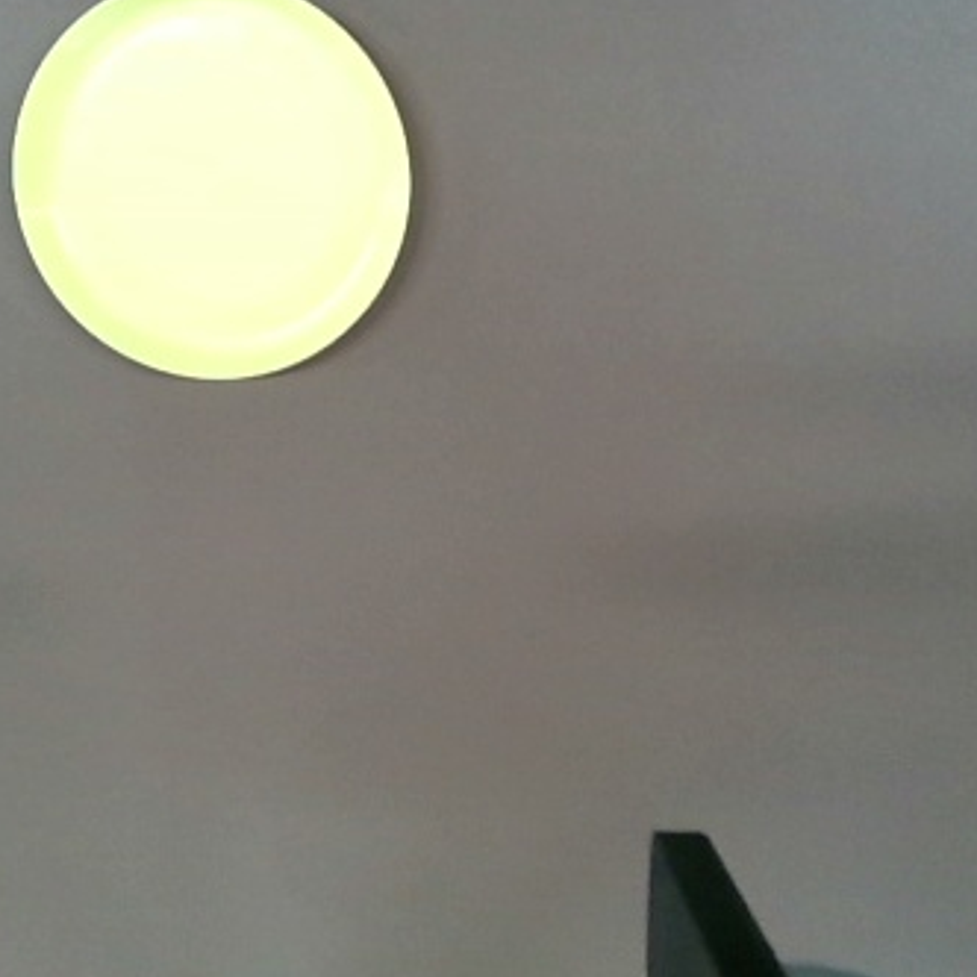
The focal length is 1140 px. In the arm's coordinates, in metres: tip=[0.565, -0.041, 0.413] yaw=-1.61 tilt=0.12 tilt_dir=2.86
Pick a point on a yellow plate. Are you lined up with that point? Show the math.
Yellow plate: pixel (207, 133)
Where the gripper would land: (395, 372)
Offset right in the picture ≈ -0.087 m
Offset up in the picture ≈ 0.116 m
Picture right, in the arm's axes = (cos(yaw), sin(yaw)) = (cos(-1.61), sin(-1.61)) = (-0.039, -0.999)
Picture up, in the arm's axes = (-sin(yaw), cos(yaw)) = (0.999, -0.039)
Move = offset right × picture right + offset up × picture up = -0.087 × (-0.039, -0.999) + 0.116 × (0.999, -0.039) = (0.119, 0.082) m
New position = tip + move = (0.565, -0.041) + (0.119, 0.082) = (0.684, 0.041) m
Length of the move = √(0.119² + 0.082²) = 0.145 m
Lined up (within 0.02 m)? 0.145 ≥ 0.02, so no
